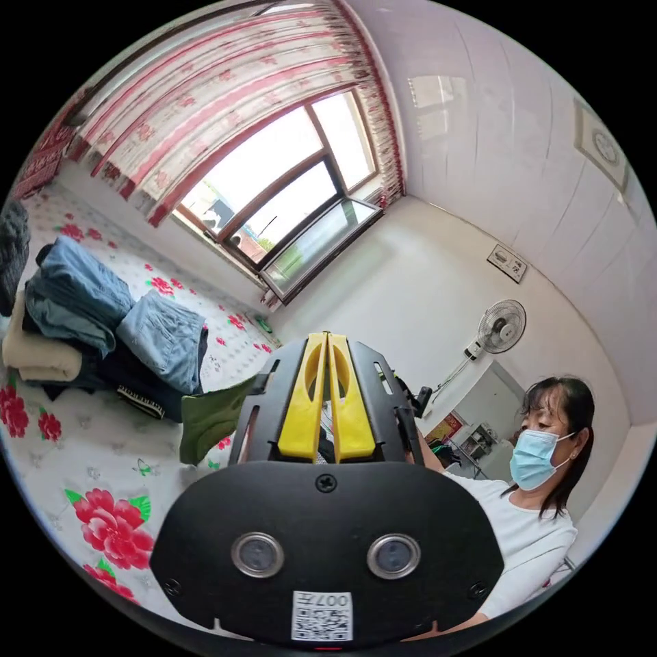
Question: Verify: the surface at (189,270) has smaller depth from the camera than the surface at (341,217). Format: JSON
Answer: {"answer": true}

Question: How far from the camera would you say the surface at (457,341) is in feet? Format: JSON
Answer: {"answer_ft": 4.8}

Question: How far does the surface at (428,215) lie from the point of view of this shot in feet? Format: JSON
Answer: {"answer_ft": 6.1}

